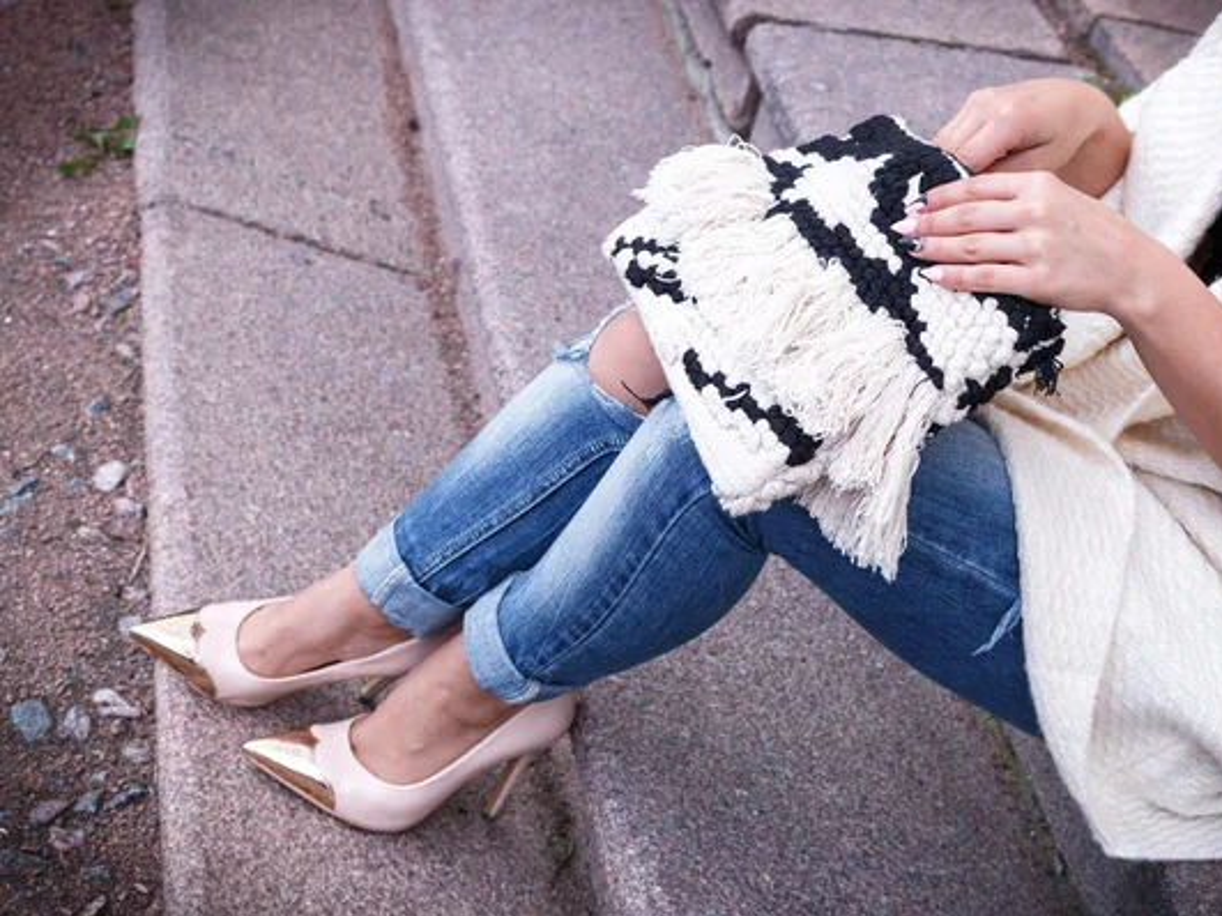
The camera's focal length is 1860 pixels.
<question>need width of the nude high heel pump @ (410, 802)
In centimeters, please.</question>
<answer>9.3 cm or so.</answer>
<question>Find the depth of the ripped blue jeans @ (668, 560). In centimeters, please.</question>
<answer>I'd estimate 124.9 cm.</answer>
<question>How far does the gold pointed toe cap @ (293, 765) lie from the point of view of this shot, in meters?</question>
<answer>Roughly 1.407 m.</answer>
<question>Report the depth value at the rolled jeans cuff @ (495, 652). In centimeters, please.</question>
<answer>It's 132.1 cm away.</answer>
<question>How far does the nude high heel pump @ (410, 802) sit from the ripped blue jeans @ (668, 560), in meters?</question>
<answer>About 0.311 m.</answer>
